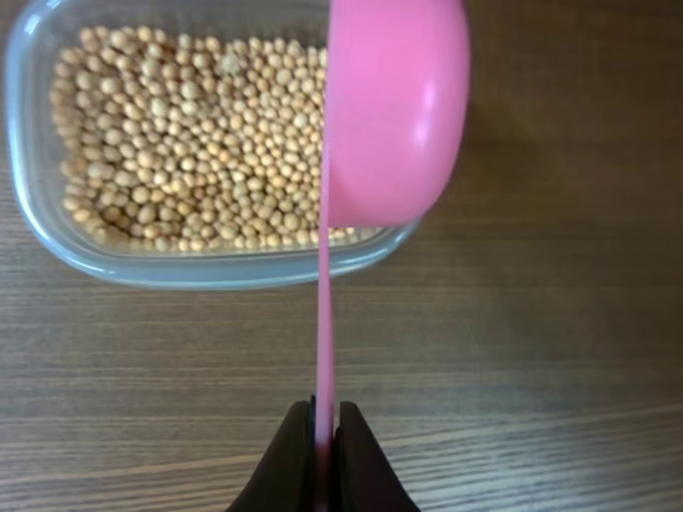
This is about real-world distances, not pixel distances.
Work out how far the spot at pixel (463, 484) is from the spot at pixel (266, 142). Answer in a sentence.
In the real scene, the spot at pixel (463, 484) and the spot at pixel (266, 142) are separated by 226mm, point to point.
Work out how far the spot at pixel (591, 228) is from the spot at pixel (12, 70). Answer in a sentence.
In the real scene, the spot at pixel (591, 228) and the spot at pixel (12, 70) are separated by 308mm, point to point.
Work out how far the spot at pixel (444, 470) is from the spot at pixel (548, 484). Answer in a sentence.
In the real scene, the spot at pixel (444, 470) and the spot at pixel (548, 484) are separated by 71mm, point to point.
What's the distance to the spot at pixel (444, 470) from the camera position? Answer in a sentence.
In this image, the depth of the spot at pixel (444, 470) is roughly 273mm.
Which is farther out, the spot at pixel (591, 228) or the spot at pixel (266, 142)? Answer in a sentence.
In this photo, of the spot at pixel (591, 228) and the spot at pixel (266, 142), the more distant one is the spot at pixel (591, 228).
I'm trying to figure out if the spot at pixel (450, 339) or the spot at pixel (12, 70) is closer to the camera. Which? Answer in a sentence.
Looking at the spot at pixel (450, 339) and the spot at pixel (12, 70), the camera sits closer to the spot at pixel (12, 70).
